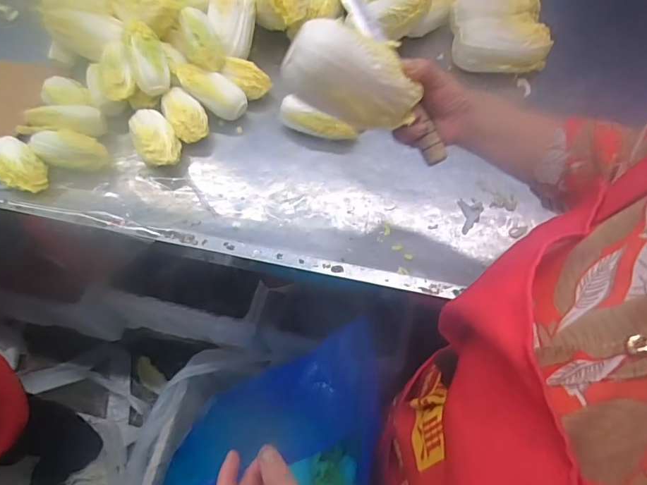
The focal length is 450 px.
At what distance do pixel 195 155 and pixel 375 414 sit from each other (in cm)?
44.8

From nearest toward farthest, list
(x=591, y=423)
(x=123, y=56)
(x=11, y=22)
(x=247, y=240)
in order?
1. (x=591, y=423)
2. (x=247, y=240)
3. (x=123, y=56)
4. (x=11, y=22)

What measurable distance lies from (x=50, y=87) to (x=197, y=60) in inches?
9.24

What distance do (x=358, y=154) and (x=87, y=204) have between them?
38.7 cm

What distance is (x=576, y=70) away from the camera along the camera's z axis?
739mm

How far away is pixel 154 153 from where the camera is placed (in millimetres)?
623

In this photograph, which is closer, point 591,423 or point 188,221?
point 591,423

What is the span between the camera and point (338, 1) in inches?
30.30

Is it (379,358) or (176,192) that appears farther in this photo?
(379,358)

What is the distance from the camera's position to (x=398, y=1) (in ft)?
2.242

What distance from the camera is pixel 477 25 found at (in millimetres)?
702

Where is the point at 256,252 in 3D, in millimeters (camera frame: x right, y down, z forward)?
(-83, 13, 555)

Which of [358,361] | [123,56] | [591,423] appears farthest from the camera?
[123,56]

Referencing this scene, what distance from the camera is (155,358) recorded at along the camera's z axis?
1.306 m

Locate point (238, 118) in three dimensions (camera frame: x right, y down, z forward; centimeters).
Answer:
(-13.4, -19.4, 70.3)

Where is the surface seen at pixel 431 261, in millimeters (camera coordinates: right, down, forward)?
(134, 23, 569)

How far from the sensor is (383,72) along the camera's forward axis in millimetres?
428

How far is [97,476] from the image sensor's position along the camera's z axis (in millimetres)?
1111

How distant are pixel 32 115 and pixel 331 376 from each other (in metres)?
0.566

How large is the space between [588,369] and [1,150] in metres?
0.721

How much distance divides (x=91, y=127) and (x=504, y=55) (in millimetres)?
635

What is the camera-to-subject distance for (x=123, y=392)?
125.0 centimetres

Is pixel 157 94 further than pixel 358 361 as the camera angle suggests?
Yes
